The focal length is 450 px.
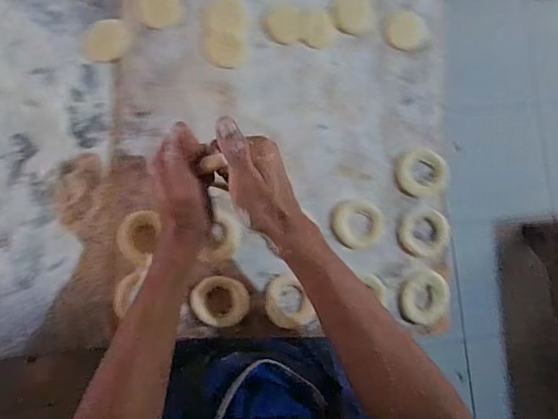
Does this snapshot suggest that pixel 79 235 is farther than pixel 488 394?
No

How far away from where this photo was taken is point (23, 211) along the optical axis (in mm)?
519

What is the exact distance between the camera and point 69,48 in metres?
0.54

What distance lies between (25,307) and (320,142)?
39.6cm

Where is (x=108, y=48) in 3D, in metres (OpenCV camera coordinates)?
(-0.206, -0.195, 0.545)

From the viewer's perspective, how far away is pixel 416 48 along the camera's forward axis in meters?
0.59

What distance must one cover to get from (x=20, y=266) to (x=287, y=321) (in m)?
0.31

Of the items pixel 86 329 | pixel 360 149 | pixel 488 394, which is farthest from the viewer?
pixel 488 394

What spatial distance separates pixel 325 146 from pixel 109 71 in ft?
0.92

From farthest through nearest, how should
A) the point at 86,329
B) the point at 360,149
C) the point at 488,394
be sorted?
the point at 488,394, the point at 360,149, the point at 86,329

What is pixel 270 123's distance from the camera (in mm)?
562

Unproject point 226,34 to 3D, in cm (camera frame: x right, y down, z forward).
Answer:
(-6.5, -21.7, 55.7)

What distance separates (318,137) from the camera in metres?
0.57

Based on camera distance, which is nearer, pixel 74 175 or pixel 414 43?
pixel 74 175

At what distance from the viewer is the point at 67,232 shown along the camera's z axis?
52.4 cm

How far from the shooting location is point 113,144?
0.54 metres

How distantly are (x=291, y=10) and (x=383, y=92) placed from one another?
0.513ft

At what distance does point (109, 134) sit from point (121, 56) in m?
0.10

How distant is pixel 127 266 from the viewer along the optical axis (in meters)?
0.52

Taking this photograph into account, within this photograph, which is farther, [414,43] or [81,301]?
[414,43]

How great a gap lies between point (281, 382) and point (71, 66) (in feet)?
1.44

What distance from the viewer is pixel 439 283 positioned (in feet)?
1.84

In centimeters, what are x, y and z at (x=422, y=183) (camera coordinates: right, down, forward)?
(18.1, -3.2, 56.8)
